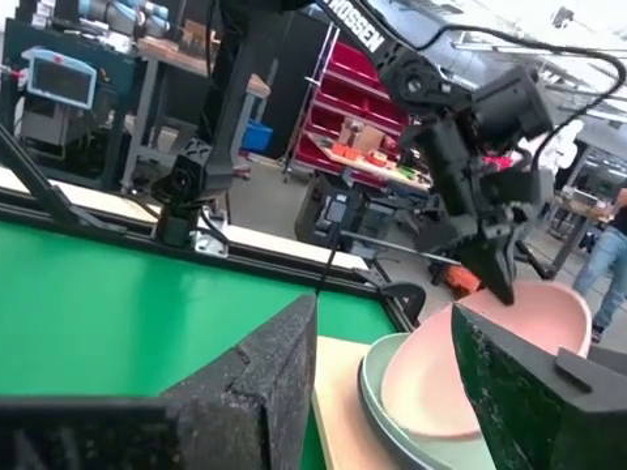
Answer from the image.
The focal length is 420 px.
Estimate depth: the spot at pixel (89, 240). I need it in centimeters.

It's 59.0 cm away.

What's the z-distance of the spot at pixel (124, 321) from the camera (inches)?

The camera is 18.4 in from the spot at pixel (124, 321).

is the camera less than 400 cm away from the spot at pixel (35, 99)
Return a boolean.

True

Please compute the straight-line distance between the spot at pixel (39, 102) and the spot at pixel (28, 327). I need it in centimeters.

It comes to 224.1 cm.

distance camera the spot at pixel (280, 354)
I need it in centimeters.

7.3 cm, roughly.

